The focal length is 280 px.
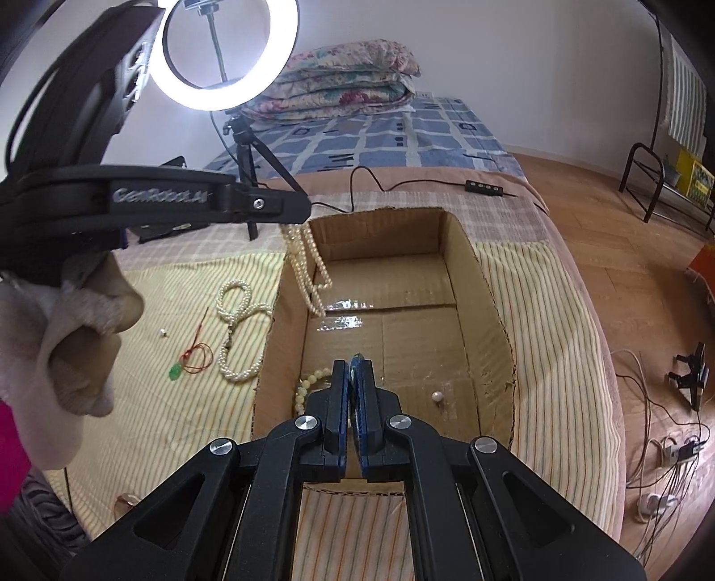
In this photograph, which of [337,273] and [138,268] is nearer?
[337,273]

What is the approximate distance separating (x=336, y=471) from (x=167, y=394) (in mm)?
280

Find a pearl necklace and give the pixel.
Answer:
(309,268)

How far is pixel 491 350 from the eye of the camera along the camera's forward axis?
18.9 cm

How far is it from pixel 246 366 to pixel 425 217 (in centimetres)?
24.8

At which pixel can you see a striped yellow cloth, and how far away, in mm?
(170,402), 241 mm

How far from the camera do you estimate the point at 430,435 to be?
0.070 meters

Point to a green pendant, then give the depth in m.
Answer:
(195,358), 0.275 m

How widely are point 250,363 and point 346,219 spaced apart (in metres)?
0.185

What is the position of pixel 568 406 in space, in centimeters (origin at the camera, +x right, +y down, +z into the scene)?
(19.7, 10.0, 17.8)

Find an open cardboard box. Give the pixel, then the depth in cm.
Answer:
(487, 313), 20.0 cm

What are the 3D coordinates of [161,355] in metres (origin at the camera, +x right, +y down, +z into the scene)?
(-0.242, 0.075, 0.285)

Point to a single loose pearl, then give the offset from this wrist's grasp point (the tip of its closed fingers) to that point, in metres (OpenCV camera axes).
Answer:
(437, 396), offset (0.068, 0.043, 0.075)

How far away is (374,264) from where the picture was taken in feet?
1.039

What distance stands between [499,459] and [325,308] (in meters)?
0.243

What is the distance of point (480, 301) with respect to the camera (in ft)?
0.700

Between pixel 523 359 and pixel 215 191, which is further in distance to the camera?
pixel 523 359

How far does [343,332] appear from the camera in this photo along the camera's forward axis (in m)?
0.266

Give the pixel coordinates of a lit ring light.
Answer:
(230, 54)

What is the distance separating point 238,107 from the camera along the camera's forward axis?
0.309 metres

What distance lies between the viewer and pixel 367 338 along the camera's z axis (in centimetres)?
25.9

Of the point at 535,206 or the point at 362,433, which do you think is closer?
the point at 362,433

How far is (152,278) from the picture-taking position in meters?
0.392
